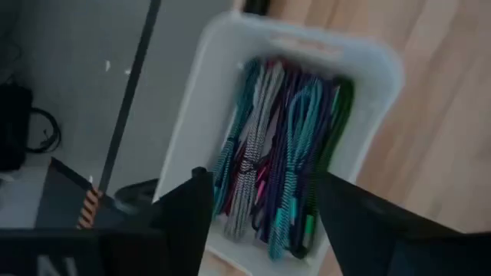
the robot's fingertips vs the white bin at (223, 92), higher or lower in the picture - lower
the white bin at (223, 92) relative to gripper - left 3.1 centimetres, up 2.1 centimetres, forward 11.9 centimetres
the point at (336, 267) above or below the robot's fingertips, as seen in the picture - below
